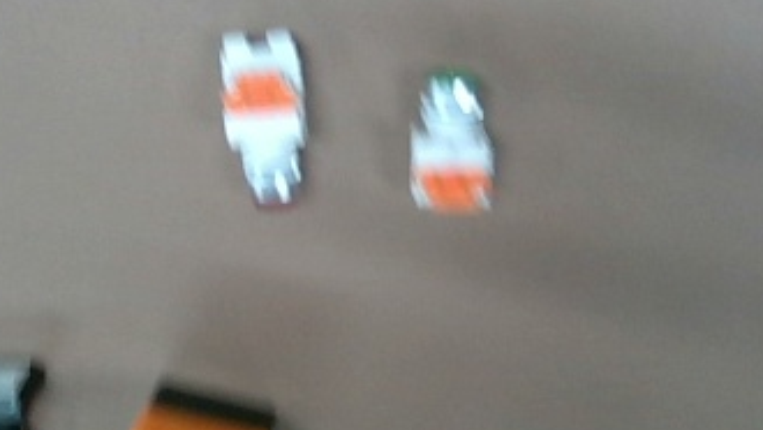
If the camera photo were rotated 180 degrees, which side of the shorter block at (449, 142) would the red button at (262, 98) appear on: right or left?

right

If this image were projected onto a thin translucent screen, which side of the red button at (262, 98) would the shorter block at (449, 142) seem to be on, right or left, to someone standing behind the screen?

left

